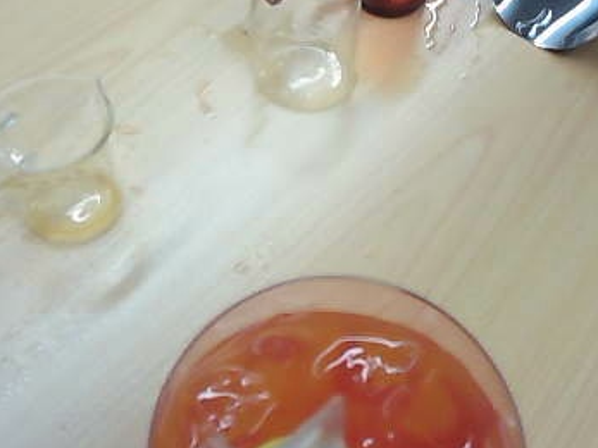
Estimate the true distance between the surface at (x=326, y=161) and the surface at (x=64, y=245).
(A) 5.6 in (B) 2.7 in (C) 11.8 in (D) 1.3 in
(A) 5.6 in
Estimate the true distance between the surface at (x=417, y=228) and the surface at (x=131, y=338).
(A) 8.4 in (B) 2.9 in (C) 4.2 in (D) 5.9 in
(D) 5.9 in
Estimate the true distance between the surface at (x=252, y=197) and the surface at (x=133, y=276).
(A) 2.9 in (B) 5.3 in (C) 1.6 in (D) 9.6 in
(A) 2.9 in
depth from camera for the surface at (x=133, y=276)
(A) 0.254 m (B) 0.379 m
(B) 0.379 m
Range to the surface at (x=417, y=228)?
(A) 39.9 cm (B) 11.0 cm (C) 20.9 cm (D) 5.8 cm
(A) 39.9 cm
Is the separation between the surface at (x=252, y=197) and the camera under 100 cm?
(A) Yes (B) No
(A) Yes
